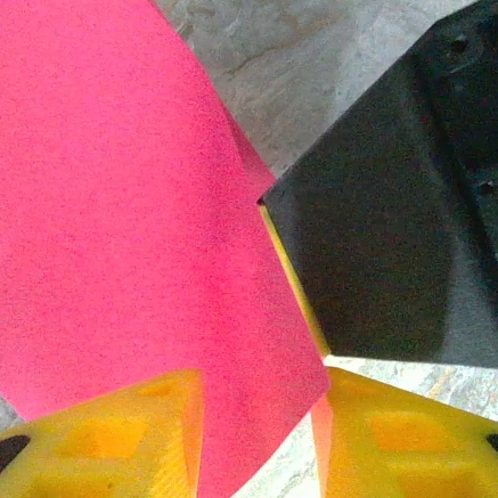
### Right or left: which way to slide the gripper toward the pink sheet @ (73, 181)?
left

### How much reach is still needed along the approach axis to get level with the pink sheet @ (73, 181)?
0.044 m

